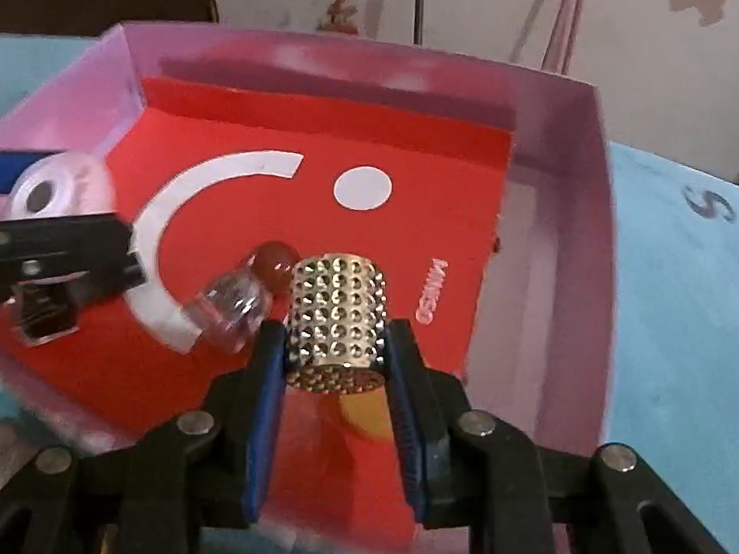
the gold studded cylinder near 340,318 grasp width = 2.4 centimetres
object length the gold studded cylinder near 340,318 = 3.6 centimetres
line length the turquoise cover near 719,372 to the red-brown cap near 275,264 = 23.3 centimetres
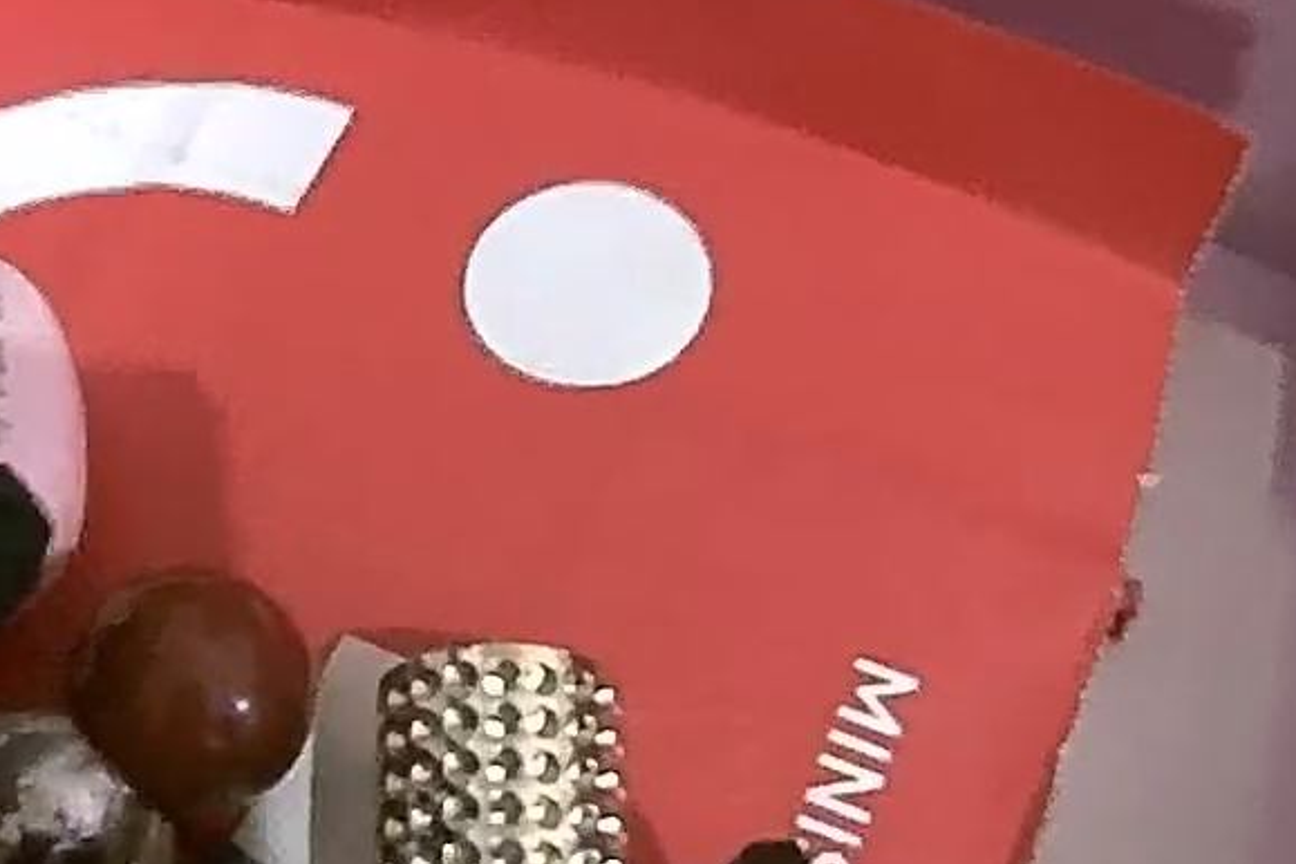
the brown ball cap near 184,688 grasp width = 2.6 centimetres
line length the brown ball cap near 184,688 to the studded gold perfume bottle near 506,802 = 3.5 centimetres
